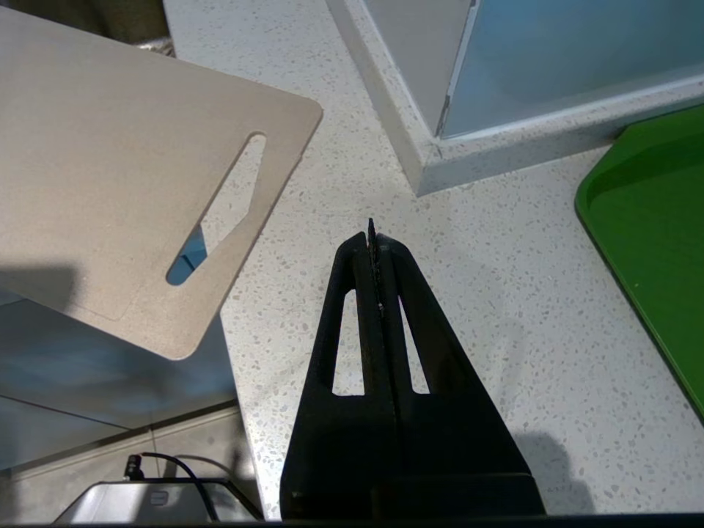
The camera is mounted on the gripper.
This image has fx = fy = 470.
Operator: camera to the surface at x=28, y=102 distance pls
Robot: roughly 0.402 meters
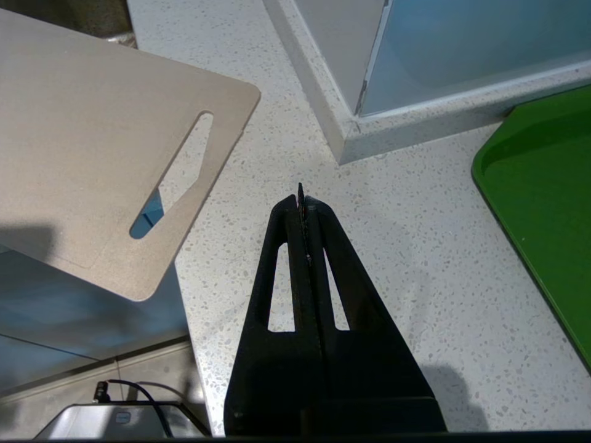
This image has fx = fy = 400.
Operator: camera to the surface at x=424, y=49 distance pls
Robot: roughly 0.301 meters
